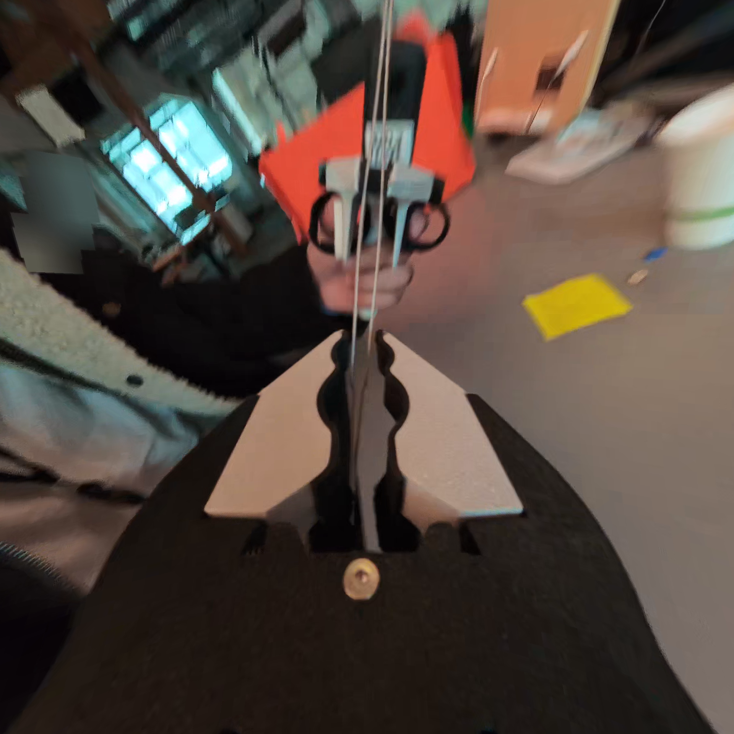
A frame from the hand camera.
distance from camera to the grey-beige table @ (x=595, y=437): 25.1cm
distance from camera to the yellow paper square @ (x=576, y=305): 35.2cm
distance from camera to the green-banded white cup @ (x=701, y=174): 28.1cm
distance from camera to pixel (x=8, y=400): 27.4cm
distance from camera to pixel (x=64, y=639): 22.9cm
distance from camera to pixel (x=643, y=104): 60.1cm
